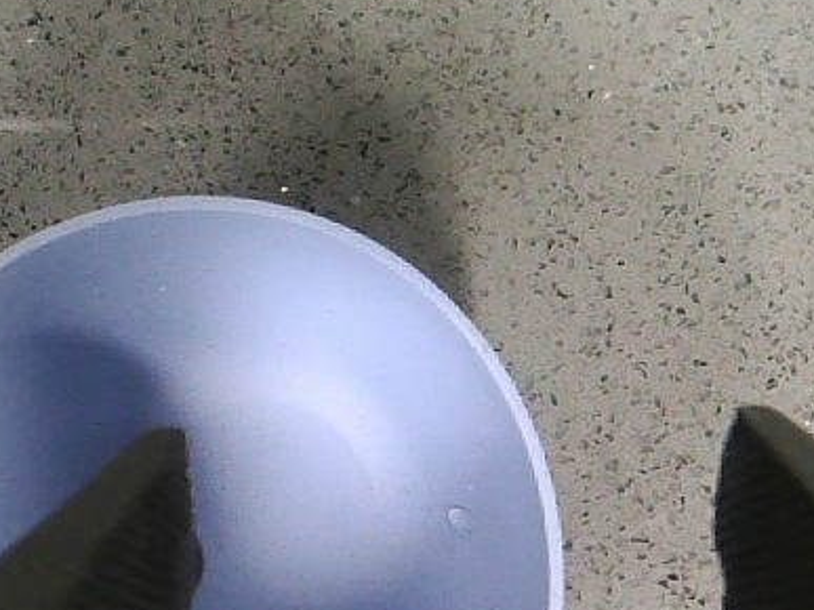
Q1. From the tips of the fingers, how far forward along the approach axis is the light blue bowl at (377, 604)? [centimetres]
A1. 10.3 cm or so.

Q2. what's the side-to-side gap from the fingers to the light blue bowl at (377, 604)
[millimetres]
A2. Looks like 20 mm to the left.

